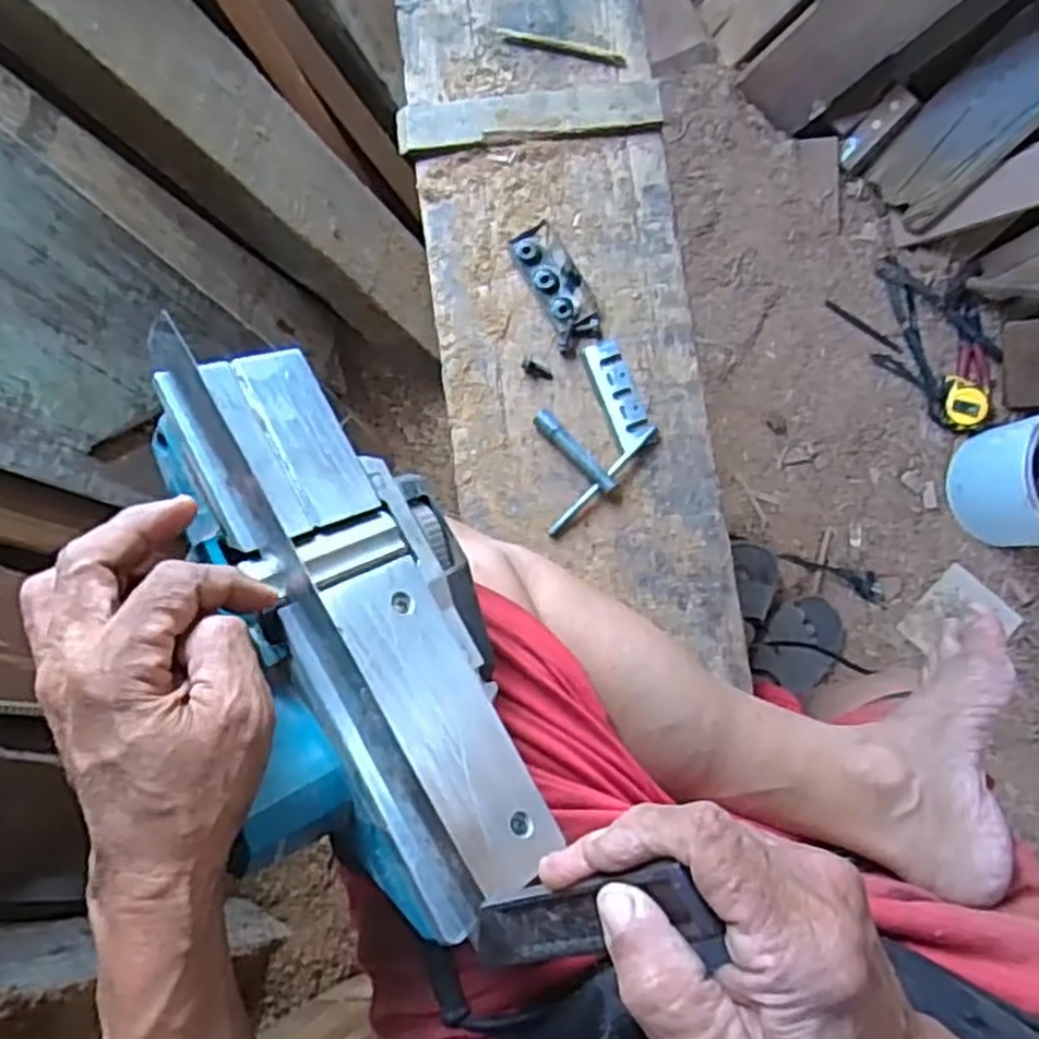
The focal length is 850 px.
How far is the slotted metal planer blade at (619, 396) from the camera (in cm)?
61.4
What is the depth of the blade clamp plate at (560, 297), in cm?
62.2
